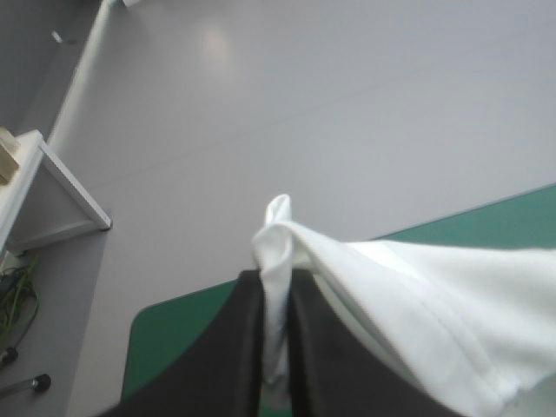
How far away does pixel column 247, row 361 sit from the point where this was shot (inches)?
About 2.9 in.
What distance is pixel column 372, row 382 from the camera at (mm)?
About 67 mm.
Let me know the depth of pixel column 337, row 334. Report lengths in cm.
About 8.4 cm.
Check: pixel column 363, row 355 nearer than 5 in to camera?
Yep.
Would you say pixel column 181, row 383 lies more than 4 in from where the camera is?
Nope.
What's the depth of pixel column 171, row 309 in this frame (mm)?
About 752 mm.
